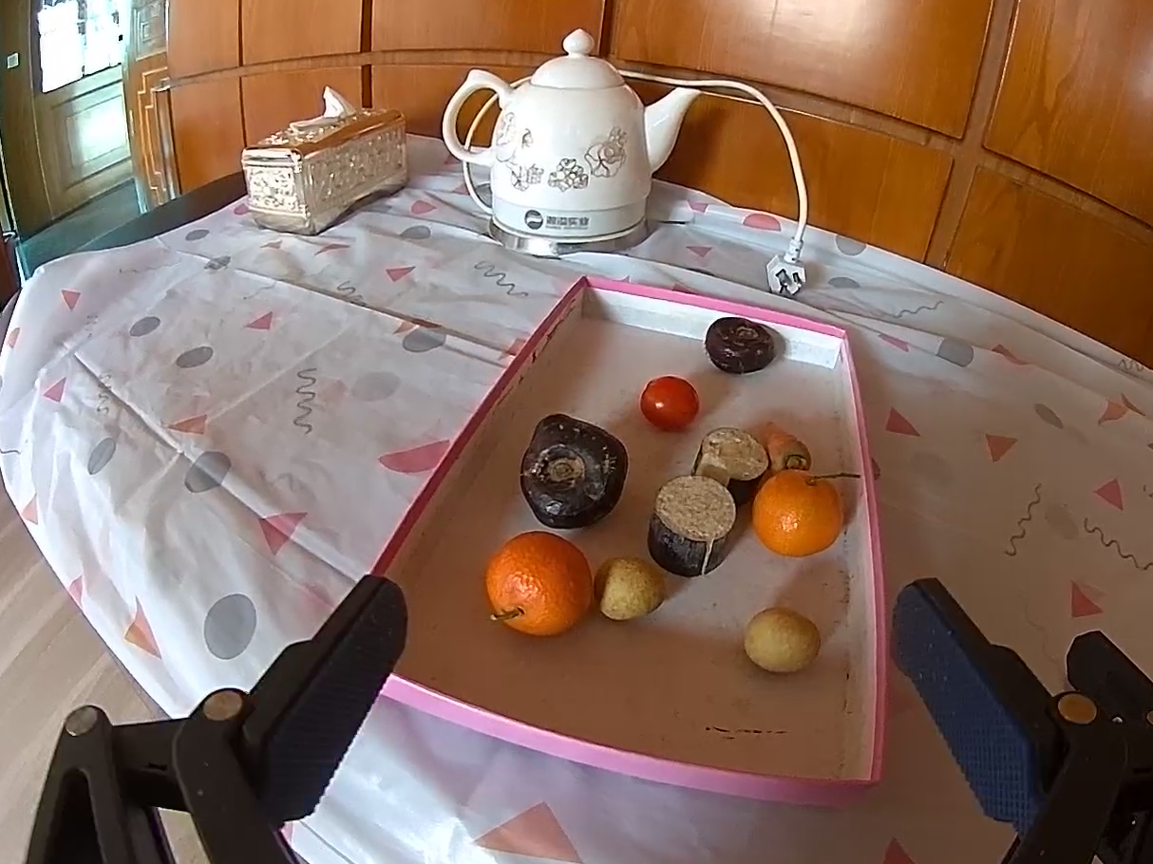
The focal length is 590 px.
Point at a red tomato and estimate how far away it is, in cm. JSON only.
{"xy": [671, 401], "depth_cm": 30.2}
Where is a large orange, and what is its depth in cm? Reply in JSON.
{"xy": [539, 589], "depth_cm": 19.0}
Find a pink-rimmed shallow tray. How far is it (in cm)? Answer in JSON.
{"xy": [661, 696], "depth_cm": 19.4}
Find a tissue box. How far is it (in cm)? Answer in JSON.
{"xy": [323, 165], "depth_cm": 48.4}
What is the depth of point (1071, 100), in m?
0.372
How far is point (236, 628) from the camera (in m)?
0.186
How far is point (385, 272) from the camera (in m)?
0.438
